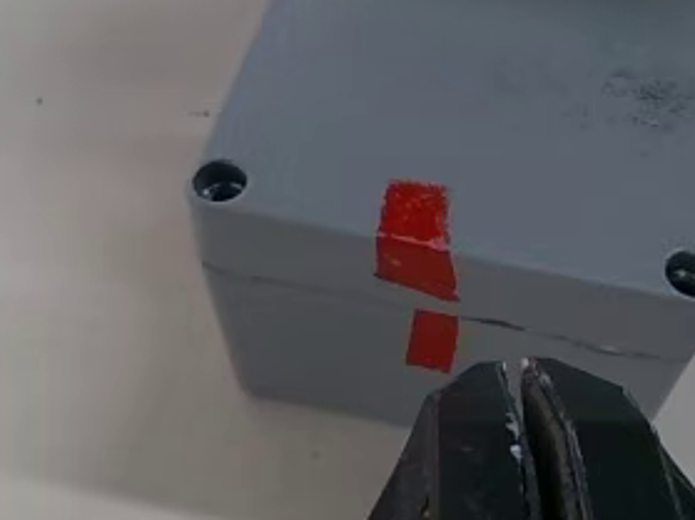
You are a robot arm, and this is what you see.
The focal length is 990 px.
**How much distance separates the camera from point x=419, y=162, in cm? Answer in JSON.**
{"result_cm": 13.7}

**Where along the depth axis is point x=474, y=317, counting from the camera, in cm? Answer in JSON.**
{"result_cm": 13.9}

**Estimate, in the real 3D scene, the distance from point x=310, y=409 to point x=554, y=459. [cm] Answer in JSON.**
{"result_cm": 10.4}

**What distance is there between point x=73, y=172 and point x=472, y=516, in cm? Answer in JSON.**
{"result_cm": 15.8}

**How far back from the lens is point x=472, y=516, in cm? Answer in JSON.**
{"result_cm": 6.8}

